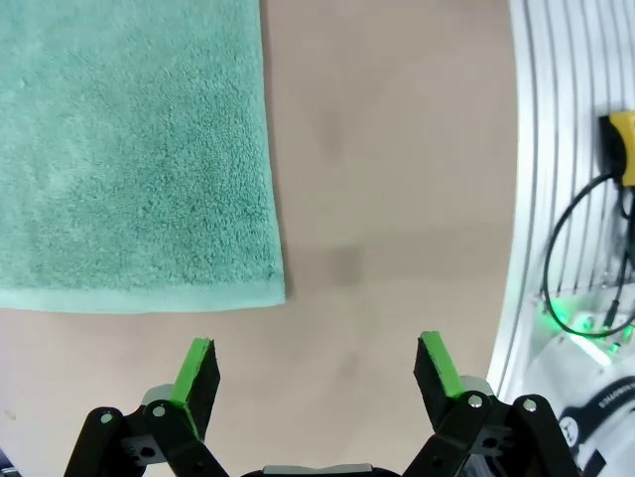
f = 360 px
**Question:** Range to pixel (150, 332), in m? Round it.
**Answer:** around 0.23m

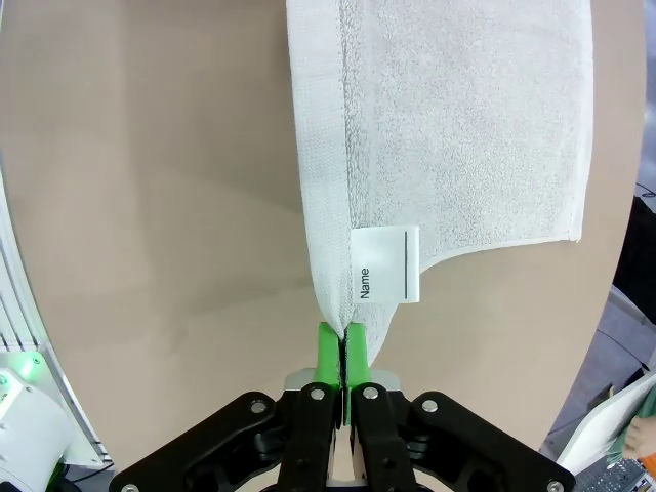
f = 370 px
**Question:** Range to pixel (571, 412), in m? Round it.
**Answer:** around 2.21m

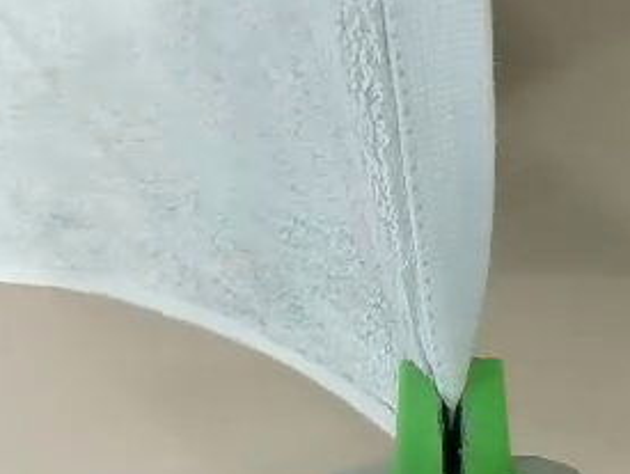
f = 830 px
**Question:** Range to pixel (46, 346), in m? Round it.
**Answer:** around 0.31m

